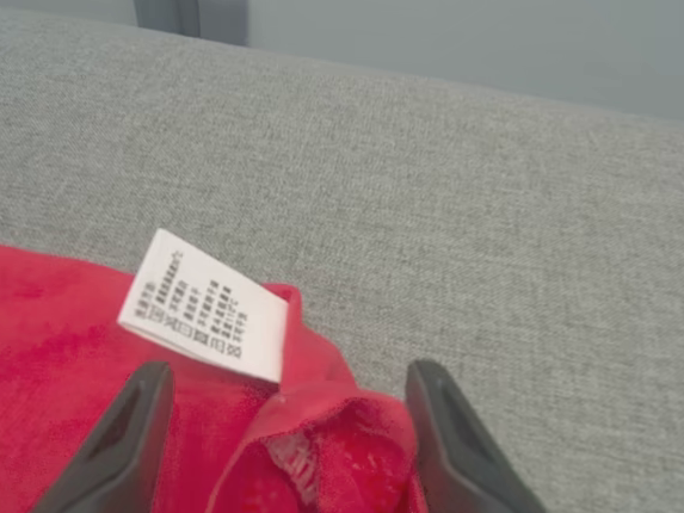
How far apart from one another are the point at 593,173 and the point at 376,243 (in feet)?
0.261

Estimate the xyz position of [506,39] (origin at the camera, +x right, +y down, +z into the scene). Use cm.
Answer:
(11.9, -15.8, 46.7)

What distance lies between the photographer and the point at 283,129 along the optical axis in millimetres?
186

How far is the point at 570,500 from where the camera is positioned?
0.116 meters

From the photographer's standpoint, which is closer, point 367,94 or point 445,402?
point 445,402

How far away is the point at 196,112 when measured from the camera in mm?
187

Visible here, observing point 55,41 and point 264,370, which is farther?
point 55,41

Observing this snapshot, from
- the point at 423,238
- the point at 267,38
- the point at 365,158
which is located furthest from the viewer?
the point at 267,38

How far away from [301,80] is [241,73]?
0.020m

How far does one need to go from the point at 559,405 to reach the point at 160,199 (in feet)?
0.361

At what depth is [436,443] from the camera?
8.8 centimetres

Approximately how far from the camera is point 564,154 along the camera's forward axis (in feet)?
0.648

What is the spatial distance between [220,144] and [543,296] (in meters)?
0.099

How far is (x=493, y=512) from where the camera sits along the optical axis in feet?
0.248

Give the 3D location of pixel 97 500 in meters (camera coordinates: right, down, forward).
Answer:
(-0.031, 0.031, 0.070)

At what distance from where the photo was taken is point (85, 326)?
11.8 cm

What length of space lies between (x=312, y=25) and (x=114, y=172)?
36.8cm

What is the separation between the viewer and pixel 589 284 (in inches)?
6.15

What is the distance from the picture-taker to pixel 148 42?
8.45 inches

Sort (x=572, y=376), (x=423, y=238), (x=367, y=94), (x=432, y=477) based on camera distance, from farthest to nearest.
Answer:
1. (x=367, y=94)
2. (x=423, y=238)
3. (x=572, y=376)
4. (x=432, y=477)

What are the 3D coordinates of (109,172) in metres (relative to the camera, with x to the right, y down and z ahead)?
(-0.065, -0.023, 0.161)

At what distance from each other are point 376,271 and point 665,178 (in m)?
0.105

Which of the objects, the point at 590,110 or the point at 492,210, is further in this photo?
the point at 590,110
